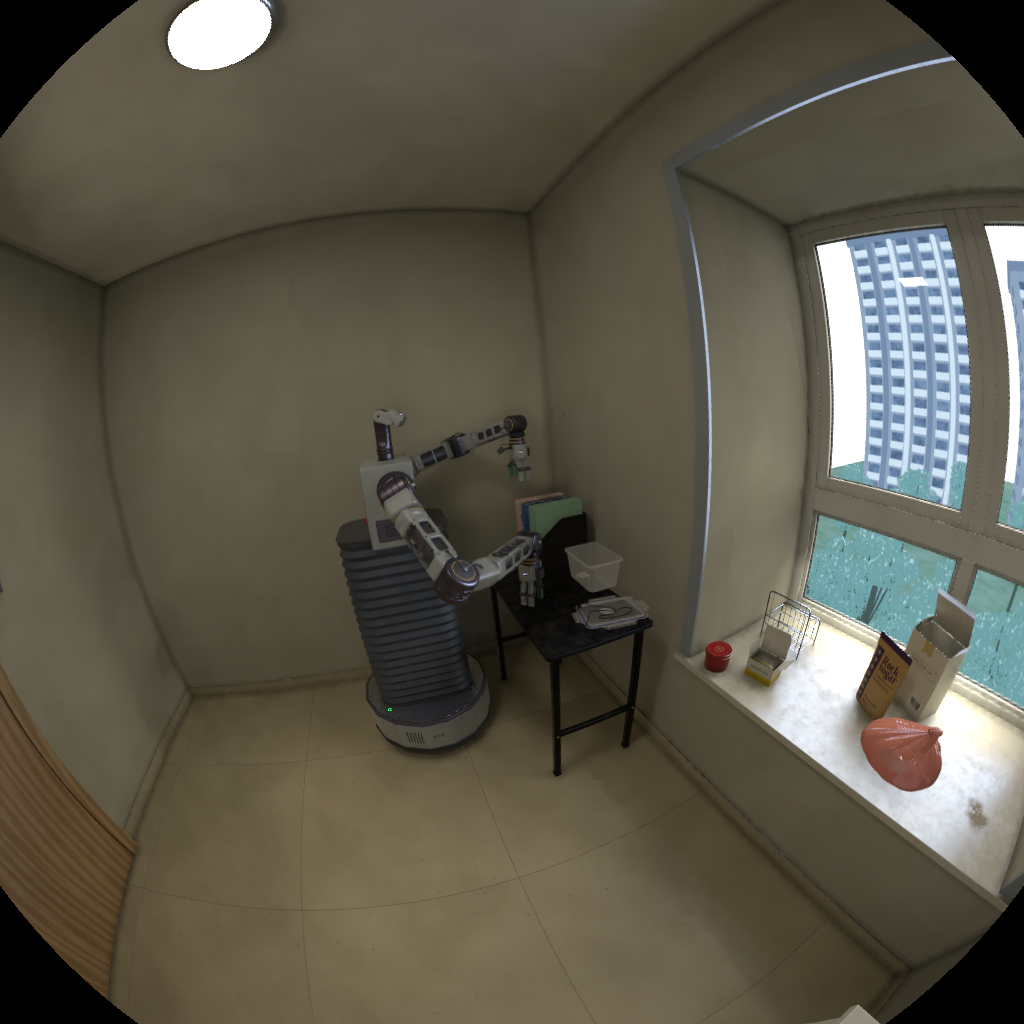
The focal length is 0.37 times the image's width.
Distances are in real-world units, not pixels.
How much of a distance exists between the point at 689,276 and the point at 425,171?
4.138 feet

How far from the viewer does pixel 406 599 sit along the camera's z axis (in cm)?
137.9

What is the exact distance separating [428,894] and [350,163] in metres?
2.769

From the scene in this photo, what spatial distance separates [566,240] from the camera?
4.781 feet

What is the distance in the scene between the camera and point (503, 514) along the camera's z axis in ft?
6.893

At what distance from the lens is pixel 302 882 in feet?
2.509

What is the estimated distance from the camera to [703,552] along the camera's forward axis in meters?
1.086

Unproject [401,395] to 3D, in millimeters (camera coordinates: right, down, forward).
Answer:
(-545, -575, 1774)

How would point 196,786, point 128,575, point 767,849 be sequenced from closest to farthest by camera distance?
point 767,849
point 196,786
point 128,575

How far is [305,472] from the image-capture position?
170.0 cm

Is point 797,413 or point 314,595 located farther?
point 314,595

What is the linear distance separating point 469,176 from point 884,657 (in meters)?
2.453

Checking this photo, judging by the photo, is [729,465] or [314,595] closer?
[729,465]

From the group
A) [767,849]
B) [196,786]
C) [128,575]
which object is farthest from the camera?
[128,575]

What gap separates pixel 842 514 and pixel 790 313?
788 millimetres

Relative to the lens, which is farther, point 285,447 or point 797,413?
point 285,447

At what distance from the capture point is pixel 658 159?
2.631 ft

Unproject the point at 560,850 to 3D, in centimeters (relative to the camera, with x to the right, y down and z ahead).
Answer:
(17.3, 121.1, 98.1)

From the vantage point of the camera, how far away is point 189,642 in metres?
1.624

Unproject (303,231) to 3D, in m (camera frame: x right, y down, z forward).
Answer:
(-1.063, -1.430, 1.372)

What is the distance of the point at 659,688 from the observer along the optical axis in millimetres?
1408

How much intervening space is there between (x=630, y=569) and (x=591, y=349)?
3.102 feet

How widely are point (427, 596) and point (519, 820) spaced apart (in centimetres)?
96.8
